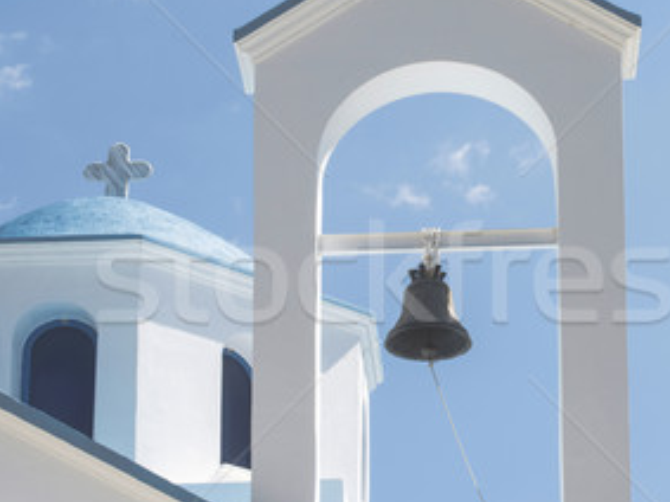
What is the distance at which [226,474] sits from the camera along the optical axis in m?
10.7

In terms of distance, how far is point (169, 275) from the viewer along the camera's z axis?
443 inches

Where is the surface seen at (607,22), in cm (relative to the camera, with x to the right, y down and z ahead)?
(126, -106, 807)

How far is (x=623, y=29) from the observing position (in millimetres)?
8052

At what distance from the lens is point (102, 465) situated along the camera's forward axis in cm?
733

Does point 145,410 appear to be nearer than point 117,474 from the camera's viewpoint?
No

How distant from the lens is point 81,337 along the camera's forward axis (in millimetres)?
11089

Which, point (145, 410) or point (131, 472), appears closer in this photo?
point (131, 472)

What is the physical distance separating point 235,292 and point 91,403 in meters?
1.22

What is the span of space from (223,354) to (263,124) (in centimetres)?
339

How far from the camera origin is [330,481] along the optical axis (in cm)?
1060

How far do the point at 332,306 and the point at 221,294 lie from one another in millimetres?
963

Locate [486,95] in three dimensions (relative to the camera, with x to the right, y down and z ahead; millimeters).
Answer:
(729, -746, 8392)

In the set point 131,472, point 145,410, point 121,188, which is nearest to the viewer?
point 131,472

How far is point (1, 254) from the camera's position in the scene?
11.1 metres

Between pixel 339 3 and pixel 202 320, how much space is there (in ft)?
11.3

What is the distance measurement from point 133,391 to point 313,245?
3.19 m

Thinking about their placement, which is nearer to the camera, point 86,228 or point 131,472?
point 131,472

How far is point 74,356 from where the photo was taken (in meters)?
11.0

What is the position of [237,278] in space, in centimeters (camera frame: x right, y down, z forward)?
(-63, 18, 1144)

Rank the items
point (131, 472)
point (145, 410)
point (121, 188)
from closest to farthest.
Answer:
1. point (131, 472)
2. point (145, 410)
3. point (121, 188)

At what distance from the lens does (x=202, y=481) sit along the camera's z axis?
35.2 feet

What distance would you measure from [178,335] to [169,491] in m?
3.86
